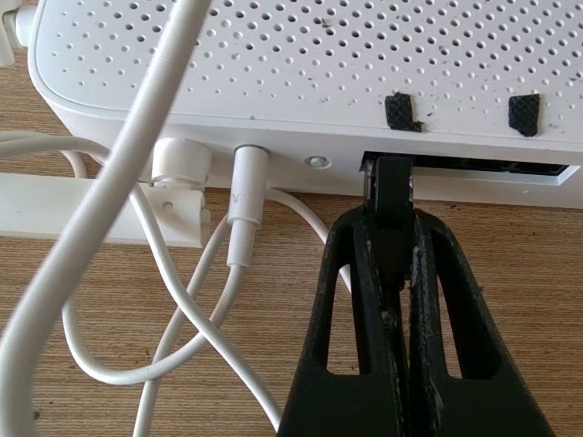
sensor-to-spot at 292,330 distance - 14 cm
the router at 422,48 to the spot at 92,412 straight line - 13 cm
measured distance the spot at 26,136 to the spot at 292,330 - 10 cm
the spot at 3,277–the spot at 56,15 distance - 7 cm
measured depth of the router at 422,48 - 13 cm
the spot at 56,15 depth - 13 cm
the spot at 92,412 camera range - 13 cm
